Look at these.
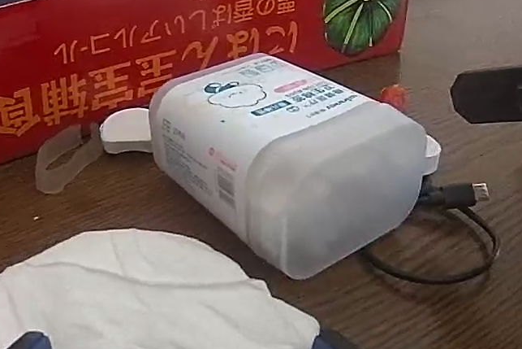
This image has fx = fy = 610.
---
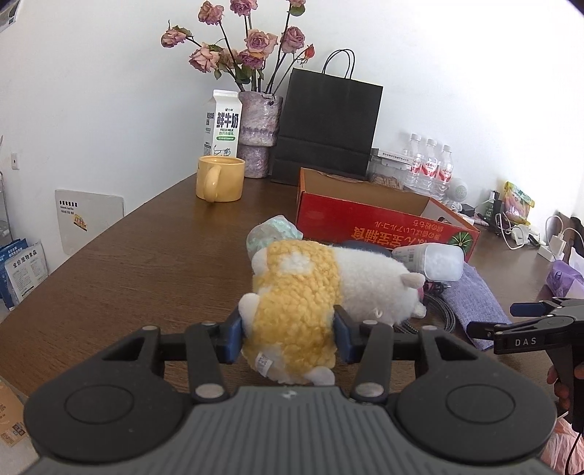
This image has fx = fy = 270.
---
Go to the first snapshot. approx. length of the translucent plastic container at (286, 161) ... 9.5 cm.
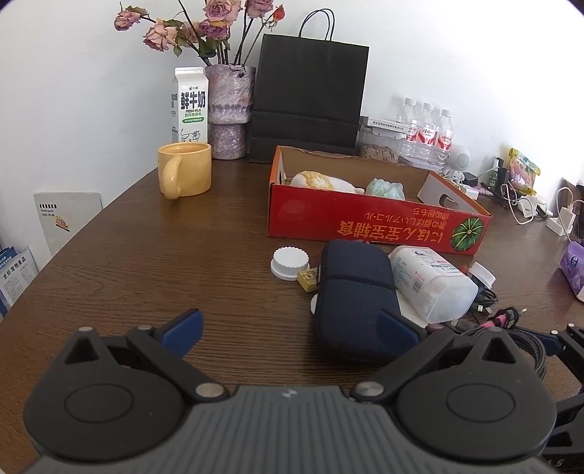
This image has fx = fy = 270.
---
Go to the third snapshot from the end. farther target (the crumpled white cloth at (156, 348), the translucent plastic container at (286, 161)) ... The translucent plastic container.
